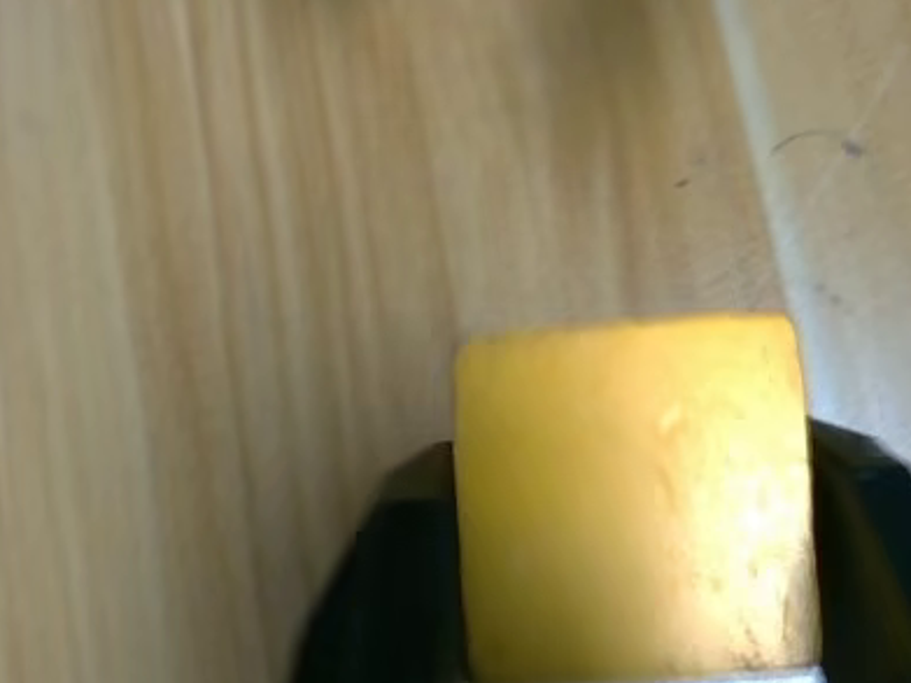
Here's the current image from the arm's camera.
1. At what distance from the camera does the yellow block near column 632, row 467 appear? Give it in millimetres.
around 102 millimetres
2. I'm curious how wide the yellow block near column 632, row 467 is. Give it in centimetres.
around 3.9 centimetres
